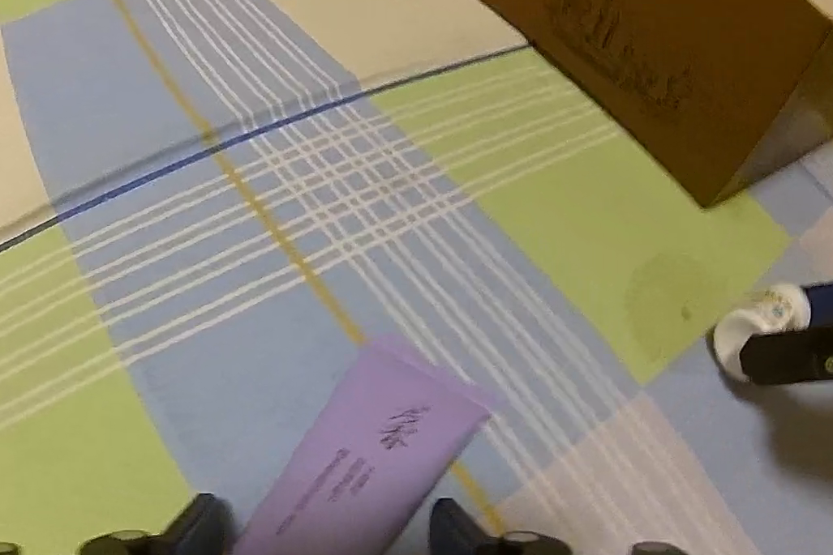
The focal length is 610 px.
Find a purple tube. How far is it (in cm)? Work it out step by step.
Pixel: (395, 420)
Edges: (279, 476), (387, 547)
Apparent span = √((387 − 279)² + (547 − 476)²) = 129 px
True span ≈ 3.7 cm
Depth = focal length × true span / apparent span = 610 × 3.7 / 129 = 17.5 cm
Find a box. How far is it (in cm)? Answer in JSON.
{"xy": [733, 40], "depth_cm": 17.8}
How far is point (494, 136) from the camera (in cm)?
24.8
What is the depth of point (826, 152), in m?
0.277
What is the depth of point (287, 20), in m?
0.280
